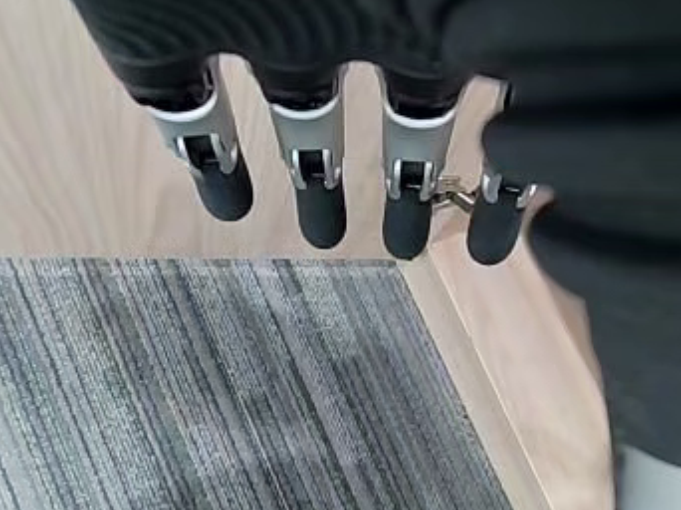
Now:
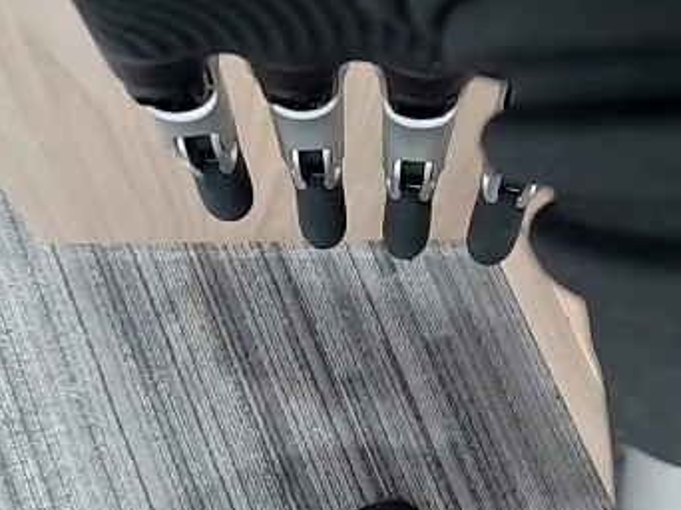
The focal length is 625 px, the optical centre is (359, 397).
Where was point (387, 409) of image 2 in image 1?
[293, 432]
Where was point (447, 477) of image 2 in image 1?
[355, 500]
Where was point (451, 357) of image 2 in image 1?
[358, 378]
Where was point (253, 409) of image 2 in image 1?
[149, 434]
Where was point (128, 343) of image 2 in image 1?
[7, 365]
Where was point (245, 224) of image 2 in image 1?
[135, 240]
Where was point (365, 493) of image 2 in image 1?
out of view
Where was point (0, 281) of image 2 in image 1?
out of view
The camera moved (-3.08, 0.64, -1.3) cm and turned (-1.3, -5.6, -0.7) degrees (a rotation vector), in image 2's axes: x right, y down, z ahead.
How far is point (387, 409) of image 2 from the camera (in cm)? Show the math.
Match in image 1: (293, 432)
Lens distortion: small
Without the rotation = (293, 432) rotated by (1.3, 5.6, 0.7) degrees = (354, 417)
Shift in x = 354 - 387 = -33 px
Pixels from centre = 354 - 359 = -5 px
Depth = (focal length * move right - pixels from centre * move ahead) / shift = (625 * (-3.08) - (-5) * (-1.3)) / (-33) = (-1925 - 6.5) / (-33) = -1931.5 / (-33) = 58.5 cm
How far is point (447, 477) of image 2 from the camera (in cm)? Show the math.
Match in image 1: (355, 500)
Lens distortion: small
Without the rotation = (355, 500) rotated by (1.3, 5.6, 0.7) degrees = (415, 486)
Shift in x = 415 - 447 = -32 px
Pixels from centre = 415 - 359 = 56 px
Depth = (focal length * move right - pixels from centre * move ahead) / shift = (625 * (-3.08) - 56 * (-1.3)) / (-32) = (-1925 - (-72.8)) / (-32) = -1852.2 / (-32) = 57.9 cm
